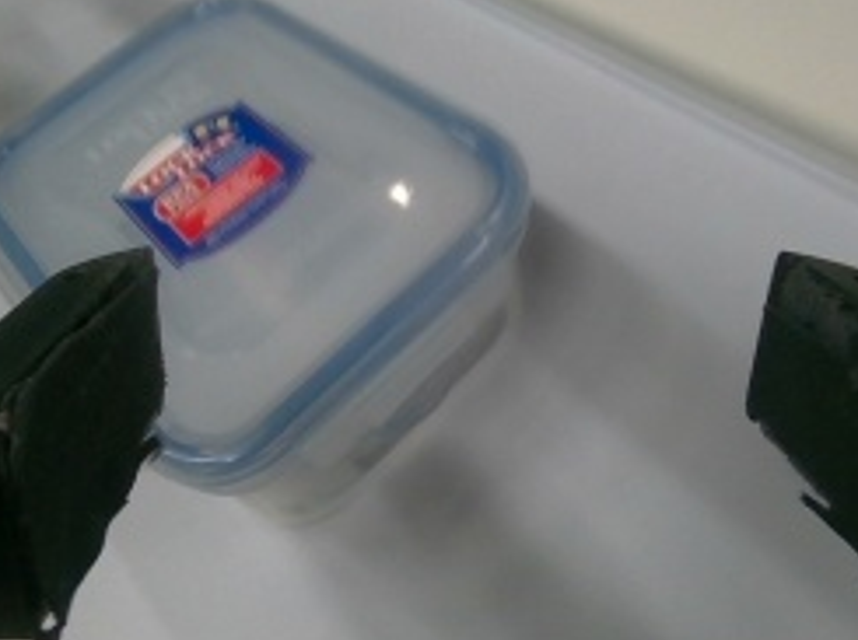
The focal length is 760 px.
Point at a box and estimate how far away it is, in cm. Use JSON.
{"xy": [323, 197], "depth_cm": 15.4}
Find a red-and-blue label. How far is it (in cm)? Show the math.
Position in the image: (218, 173)
Edges: (149, 234), (274, 127)
Apparent size = sqrt((274 - 149)^2 + (234 - 127)^2) = 165 px
Actual size ≈ 3.5 cm
Distance from the camera = focal length * actual size / apparent size = 760 * 3.5 / 165 = 16.1 cm
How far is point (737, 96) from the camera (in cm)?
19.4
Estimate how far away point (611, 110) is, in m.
0.216
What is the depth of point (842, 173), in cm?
18.2
